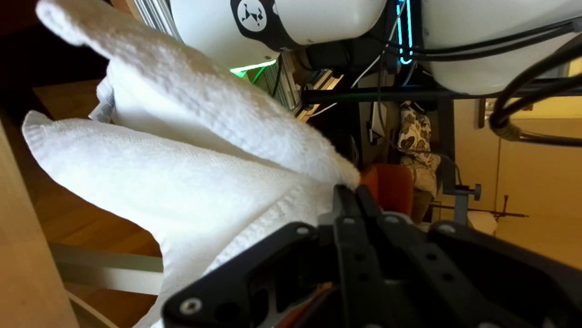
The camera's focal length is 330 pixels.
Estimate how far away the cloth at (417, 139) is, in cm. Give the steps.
Physical span ≈ 86.1 cm
Edge pixels: (414, 110), (424, 190)
Span in pixels = √((424 − 414)² + (190 − 110)²) = 81 px
Depth = focal length × physical span ÷ span in pixels = 330 × 86.1 ÷ 81 = 350.8 cm
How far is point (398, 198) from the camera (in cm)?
254.8
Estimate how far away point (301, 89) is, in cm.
71.2
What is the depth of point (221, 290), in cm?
9.1
